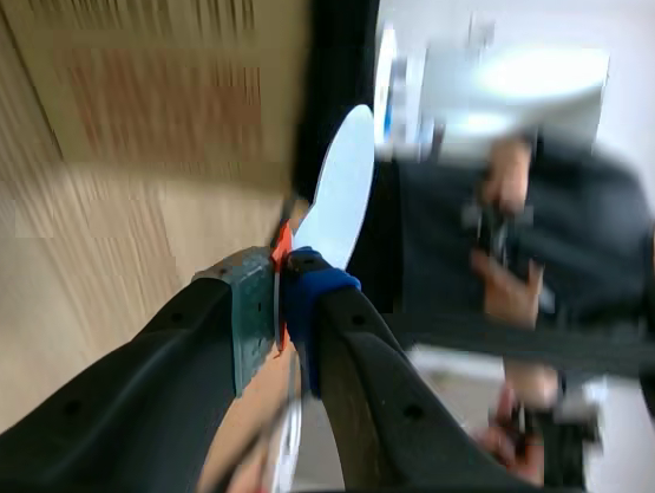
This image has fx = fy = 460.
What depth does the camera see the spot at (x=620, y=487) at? Measured from the camera, the spot at (x=620, y=487) is 256.5 centimeters away.
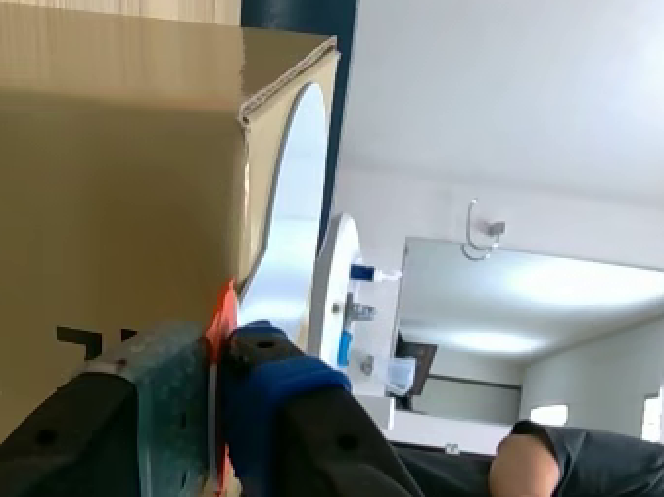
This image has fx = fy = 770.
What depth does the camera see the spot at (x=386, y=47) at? Measured from the camera, the spot at (x=386, y=47) is 199.4 centimeters away.
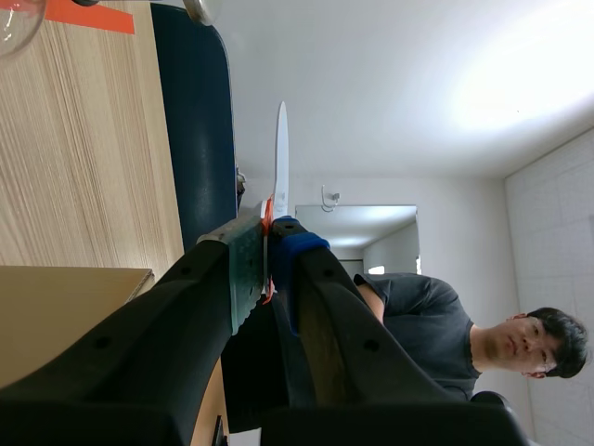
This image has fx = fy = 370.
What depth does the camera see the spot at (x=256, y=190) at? Measured from the camera, the spot at (x=256, y=190) is 269.0 centimeters away.
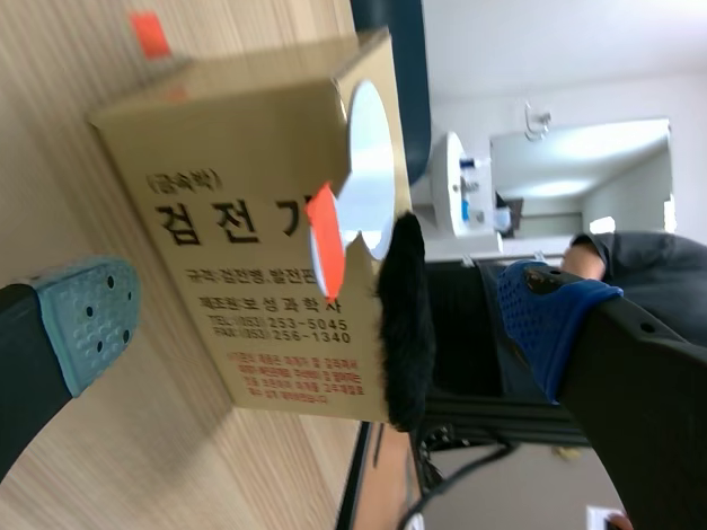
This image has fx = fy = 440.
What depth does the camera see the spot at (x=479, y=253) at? Measured from the camera, the spot at (x=479, y=253) is 237.5 centimeters away.
